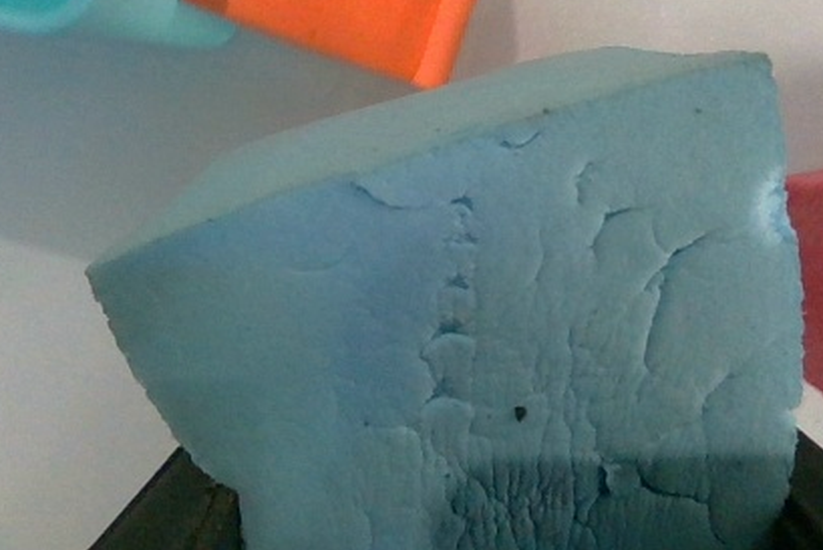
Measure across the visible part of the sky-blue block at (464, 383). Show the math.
Real size: about 5.9 cm
Edge pixels: (165, 421), (800, 342)
Apparent size = sqrt((800 - 165)^2 + (421 - 342)^2) = 640 px
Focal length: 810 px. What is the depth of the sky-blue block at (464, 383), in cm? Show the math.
Depth = focal length * real size / apparent size = 810 * 5.9 / 640 = 7.5 cm
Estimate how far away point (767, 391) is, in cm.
7.4
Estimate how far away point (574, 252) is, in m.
0.073
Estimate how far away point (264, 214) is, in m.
0.071
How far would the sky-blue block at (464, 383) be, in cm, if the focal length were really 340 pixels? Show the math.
Depth = focal length * real size / apparent size = 340 * 5.9 / 640 = 3.1 cm
